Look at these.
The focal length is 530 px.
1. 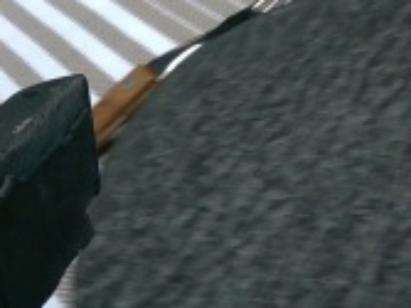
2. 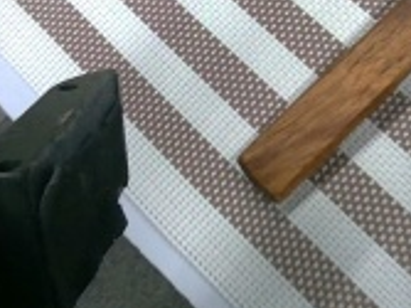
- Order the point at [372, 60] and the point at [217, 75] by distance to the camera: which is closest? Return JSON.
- {"answer": "point at [372, 60]"}
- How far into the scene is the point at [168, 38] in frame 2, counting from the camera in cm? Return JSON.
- {"answer_cm": 15.3}
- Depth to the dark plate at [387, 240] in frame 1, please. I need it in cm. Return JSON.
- {"answer_cm": 16.6}
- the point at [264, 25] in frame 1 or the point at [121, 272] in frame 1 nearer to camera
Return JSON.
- {"answer": "point at [121, 272] in frame 1"}
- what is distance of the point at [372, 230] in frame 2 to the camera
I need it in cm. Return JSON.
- {"answer_cm": 13.1}
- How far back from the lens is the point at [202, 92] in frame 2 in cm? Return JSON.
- {"answer_cm": 14.8}
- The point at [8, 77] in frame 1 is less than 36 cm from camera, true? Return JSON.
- {"answer": true}
